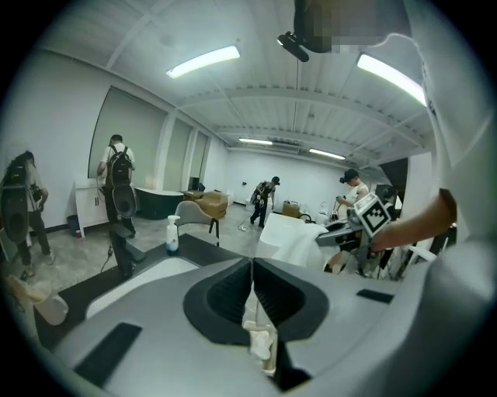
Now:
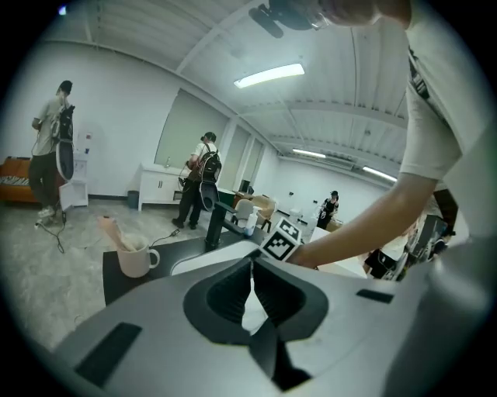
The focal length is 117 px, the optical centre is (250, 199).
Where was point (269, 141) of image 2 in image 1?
[214, 133]
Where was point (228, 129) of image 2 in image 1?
[166, 125]
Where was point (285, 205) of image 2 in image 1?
[240, 195]
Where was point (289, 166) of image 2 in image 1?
[238, 156]
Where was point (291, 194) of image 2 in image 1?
[244, 184]
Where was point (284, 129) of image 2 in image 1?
[228, 118]
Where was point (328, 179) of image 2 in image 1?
[277, 165]
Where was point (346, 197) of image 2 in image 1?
[296, 179]
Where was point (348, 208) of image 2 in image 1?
[298, 190]
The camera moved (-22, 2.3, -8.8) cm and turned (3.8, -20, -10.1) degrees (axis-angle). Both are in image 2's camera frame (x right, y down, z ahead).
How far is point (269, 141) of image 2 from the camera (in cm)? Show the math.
Same point in image 1: (214, 133)
Lens distortion: too large to triangulate
Estimated depth ≈ 419.3 cm
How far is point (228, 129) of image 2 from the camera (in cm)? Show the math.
Same point in image 1: (166, 125)
Lens distortion: too large to triangulate
Estimated depth ≈ 299.3 cm
